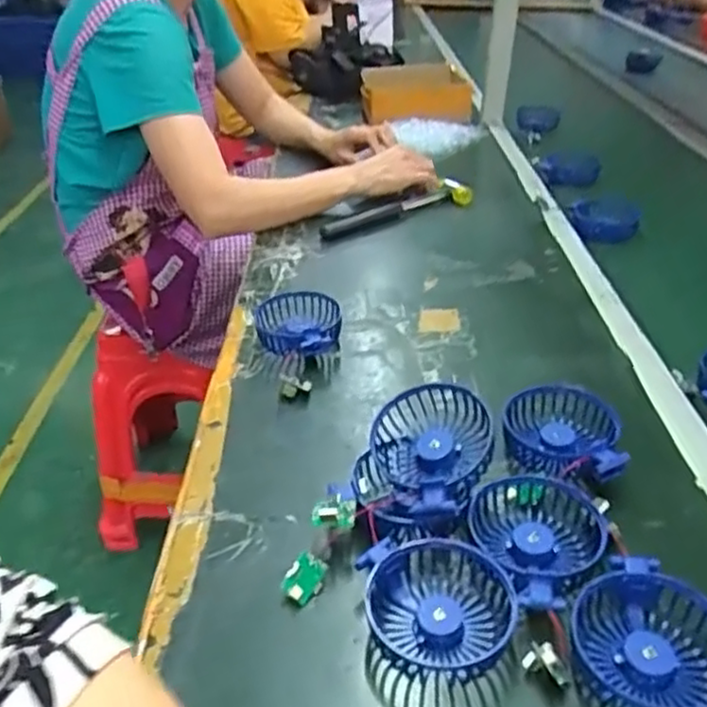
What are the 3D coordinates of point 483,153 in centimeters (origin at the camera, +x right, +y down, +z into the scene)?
(21.9, -33.7, 117.8)

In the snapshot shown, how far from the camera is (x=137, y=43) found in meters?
0.88

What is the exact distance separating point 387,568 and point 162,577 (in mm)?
156

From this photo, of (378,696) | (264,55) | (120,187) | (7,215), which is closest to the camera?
(378,696)

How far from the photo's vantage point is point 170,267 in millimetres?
1041

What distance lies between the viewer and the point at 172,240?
1.05 metres

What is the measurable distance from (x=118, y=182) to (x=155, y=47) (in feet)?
0.68

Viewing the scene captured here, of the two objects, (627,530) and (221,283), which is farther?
(221,283)

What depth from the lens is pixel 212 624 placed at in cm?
45.1

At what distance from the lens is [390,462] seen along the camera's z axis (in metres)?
0.53

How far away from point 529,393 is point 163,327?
2.203 feet

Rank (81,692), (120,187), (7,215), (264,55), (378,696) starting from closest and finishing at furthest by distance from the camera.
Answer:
1. (81,692)
2. (378,696)
3. (120,187)
4. (264,55)
5. (7,215)

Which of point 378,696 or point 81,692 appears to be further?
point 378,696

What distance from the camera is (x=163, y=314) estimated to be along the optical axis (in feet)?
3.54

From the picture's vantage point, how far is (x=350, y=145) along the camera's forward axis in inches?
42.98

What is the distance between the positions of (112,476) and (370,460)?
90.7 cm

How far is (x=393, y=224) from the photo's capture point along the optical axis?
0.93 meters

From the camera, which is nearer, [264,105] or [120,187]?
[120,187]

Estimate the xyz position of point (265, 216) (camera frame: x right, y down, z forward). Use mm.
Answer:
(-116, -180, 921)

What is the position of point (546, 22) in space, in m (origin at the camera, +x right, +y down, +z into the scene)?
(0.722, -1.238, 2.612)

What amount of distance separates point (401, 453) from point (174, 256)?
63.0 cm

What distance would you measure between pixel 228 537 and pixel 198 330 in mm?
666

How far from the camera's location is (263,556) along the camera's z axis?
1.625 ft
